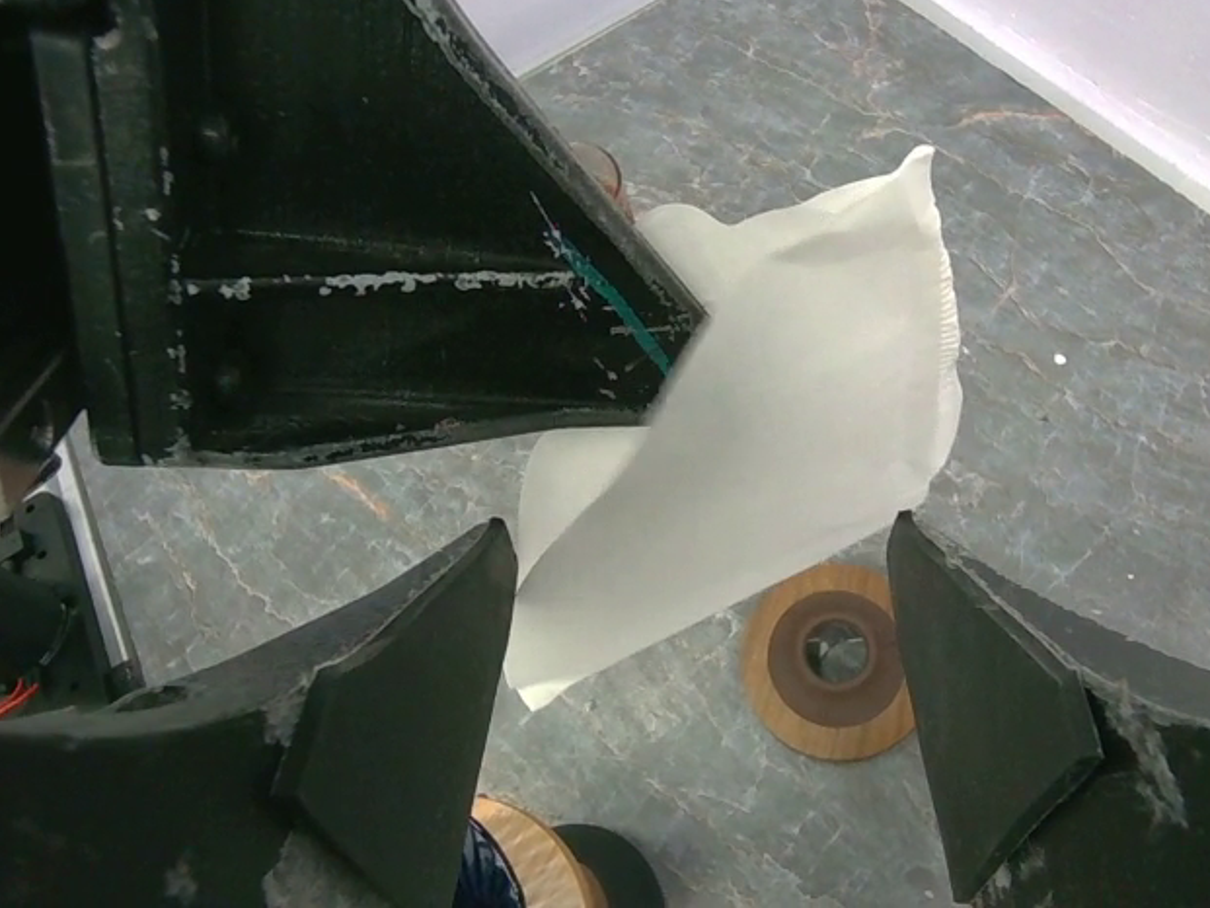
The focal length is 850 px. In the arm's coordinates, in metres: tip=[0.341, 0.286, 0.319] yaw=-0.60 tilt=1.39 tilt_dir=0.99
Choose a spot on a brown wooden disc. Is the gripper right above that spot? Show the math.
Brown wooden disc: pixel (836, 721)
Going straight down, the gripper lands at: (700, 537)
Offset right in the picture ~ 0.028 m
Offset up in the picture ~ 0.023 m, ignoring height (the point only appears below the landing spot because of the viewpoint)
Picture right, in the arm's axes = (cos(yaw), sin(yaw)) = (cos(-0.60), sin(-0.60)) = (0.825, -0.565)
Picture up, in the arm's axes = (-sin(yaw), cos(yaw)) = (0.565, 0.825)
Move = offset right * picture right + offset up * picture up = 0.028 * (0.825, -0.565) + 0.023 * (0.565, 0.825) = (0.036, 0.003) m
Goal = tip + move = (0.341, 0.286) + (0.036, 0.003) = (0.377, 0.289) m
Length of the move = sqrt(0.036**2 + 0.003**2) = 0.036 m
Lined up (within 0.02 m)? 0.036 >= 0.02, so no
